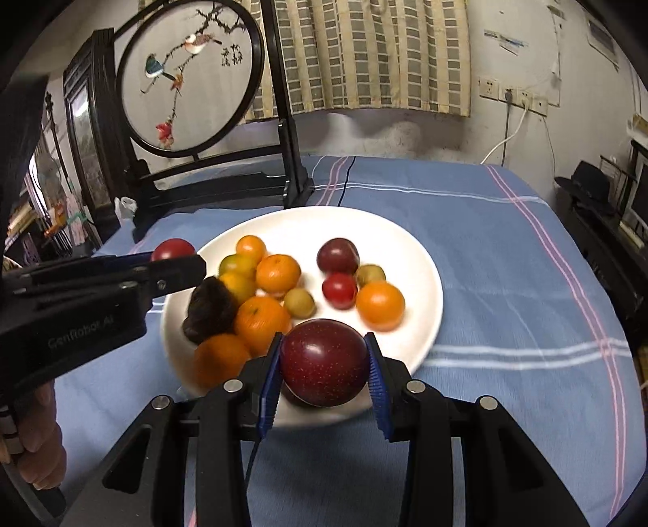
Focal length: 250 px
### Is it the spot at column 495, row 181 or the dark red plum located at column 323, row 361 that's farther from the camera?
The spot at column 495, row 181 is more distant.

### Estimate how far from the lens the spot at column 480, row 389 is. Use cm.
14.3 cm from the camera.

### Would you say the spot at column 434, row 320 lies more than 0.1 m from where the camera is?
yes

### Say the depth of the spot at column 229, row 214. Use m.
It's roughly 0.395 m from the lens.

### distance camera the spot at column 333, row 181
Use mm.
The spot at column 333, row 181 sits about 436 mm away.

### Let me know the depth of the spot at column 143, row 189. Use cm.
Estimated at 39.3 cm.

